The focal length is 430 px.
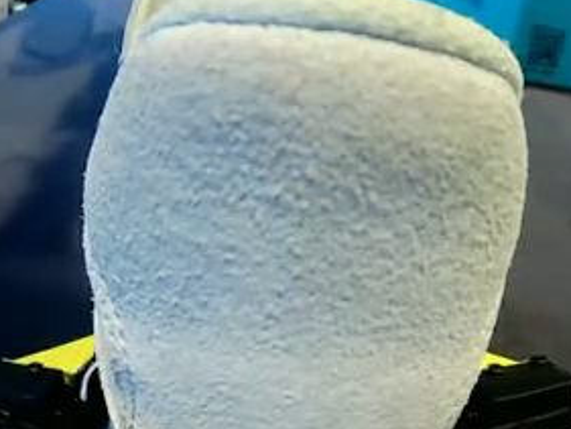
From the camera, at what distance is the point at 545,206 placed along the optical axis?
0.211m

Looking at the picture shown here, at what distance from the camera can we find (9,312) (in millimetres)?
141

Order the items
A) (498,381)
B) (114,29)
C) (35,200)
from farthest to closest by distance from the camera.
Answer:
(114,29), (35,200), (498,381)

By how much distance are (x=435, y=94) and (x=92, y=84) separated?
1.049 feet

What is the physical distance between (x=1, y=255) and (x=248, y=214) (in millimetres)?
168

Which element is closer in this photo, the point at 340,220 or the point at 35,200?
the point at 340,220

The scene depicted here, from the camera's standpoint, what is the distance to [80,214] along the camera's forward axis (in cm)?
18.9

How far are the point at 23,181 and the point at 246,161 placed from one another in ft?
0.684

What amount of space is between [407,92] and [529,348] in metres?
0.140

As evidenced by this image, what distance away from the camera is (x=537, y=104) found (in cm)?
32.1

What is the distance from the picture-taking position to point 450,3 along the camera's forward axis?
0.459 metres

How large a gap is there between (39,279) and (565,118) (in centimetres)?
38.9

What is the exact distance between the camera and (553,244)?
188 mm

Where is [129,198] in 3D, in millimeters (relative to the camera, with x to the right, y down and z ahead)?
(-21, -2, 54)

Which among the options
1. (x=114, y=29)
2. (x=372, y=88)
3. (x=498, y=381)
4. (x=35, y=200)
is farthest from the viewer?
(x=114, y=29)

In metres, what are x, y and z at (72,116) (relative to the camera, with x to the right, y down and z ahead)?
(-0.146, -0.065, 0.262)

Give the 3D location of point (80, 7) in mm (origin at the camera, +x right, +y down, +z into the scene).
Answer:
(-302, -301, 523)

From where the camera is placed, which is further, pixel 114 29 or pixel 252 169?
pixel 114 29

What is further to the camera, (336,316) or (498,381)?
(498,381)

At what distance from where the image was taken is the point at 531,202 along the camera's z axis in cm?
21.3

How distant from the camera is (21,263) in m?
0.161

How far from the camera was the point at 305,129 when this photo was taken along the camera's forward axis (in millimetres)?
49
